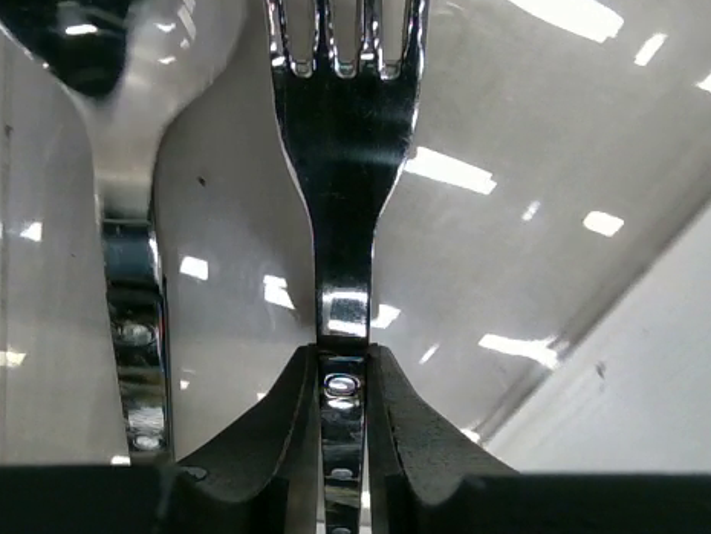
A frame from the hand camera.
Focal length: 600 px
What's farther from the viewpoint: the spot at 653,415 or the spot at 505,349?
the spot at 653,415

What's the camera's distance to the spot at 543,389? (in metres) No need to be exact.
about 0.18 m

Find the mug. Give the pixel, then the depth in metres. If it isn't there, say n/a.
n/a

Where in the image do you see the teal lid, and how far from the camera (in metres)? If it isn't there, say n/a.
n/a

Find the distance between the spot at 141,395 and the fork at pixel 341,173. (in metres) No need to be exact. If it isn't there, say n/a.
about 0.08 m

